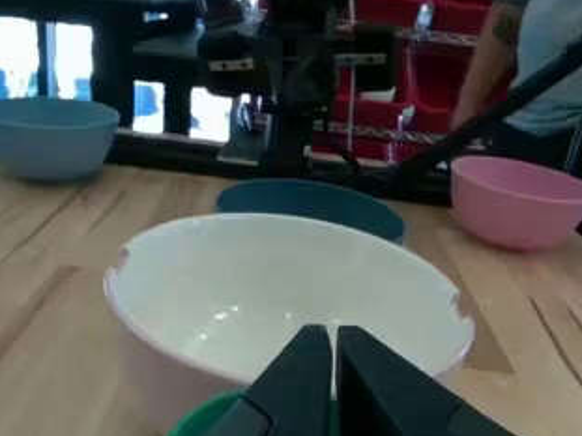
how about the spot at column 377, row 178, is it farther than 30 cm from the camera Yes
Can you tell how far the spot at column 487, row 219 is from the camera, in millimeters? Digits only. 637
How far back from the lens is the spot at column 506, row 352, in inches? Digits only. 17.8
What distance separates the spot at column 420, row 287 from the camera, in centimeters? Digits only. 34.1
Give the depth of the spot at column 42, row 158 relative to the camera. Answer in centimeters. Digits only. 62.0
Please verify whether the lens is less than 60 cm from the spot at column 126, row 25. No
